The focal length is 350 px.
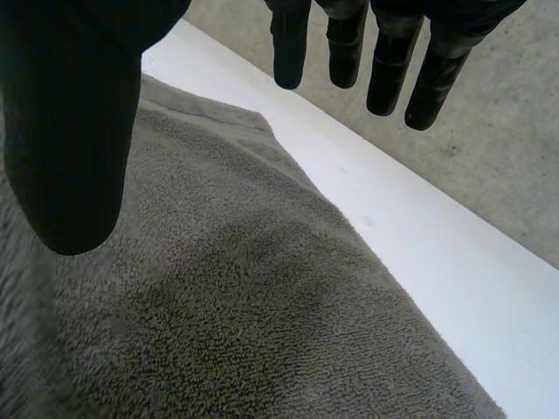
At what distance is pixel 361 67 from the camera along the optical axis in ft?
2.25

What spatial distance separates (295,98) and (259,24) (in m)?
0.21

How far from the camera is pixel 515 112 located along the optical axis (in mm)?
570

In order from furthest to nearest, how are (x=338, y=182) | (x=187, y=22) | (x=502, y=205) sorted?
(x=187, y=22) → (x=502, y=205) → (x=338, y=182)

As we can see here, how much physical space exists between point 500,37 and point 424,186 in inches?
10.61

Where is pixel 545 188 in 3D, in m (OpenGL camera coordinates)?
(0.452, 0.031, -0.573)

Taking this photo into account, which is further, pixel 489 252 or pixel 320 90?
pixel 320 90

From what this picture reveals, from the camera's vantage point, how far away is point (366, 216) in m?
0.45

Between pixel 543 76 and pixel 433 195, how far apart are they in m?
0.25

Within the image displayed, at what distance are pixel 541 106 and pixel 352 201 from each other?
372mm

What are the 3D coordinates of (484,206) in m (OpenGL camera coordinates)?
(0.382, 0.000, -0.627)

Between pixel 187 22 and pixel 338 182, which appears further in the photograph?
pixel 187 22

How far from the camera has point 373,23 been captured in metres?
0.65

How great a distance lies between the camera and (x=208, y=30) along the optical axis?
0.86 meters

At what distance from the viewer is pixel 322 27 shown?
0.71m

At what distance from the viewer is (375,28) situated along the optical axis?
0.65 m

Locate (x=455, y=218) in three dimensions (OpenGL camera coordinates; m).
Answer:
(0.301, -0.020, -0.576)

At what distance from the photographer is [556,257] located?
0.59m

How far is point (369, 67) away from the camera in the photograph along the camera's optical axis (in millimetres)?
676

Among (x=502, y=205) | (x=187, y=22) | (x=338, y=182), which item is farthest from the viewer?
(x=187, y=22)

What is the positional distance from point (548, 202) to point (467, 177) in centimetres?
12.8

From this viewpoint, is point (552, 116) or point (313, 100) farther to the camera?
point (313, 100)

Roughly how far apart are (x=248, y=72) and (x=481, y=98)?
17.76 inches
